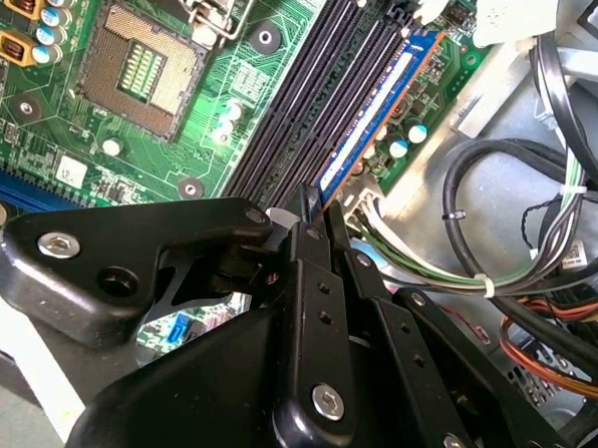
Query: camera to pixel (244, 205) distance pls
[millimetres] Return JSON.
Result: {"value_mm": 115}
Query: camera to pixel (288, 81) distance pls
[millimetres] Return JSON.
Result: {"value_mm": 159}
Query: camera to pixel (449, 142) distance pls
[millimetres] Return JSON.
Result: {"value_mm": 186}
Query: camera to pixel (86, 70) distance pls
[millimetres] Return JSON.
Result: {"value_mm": 158}
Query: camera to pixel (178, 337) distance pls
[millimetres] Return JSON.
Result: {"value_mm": 222}
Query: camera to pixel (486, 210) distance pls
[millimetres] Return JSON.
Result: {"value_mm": 205}
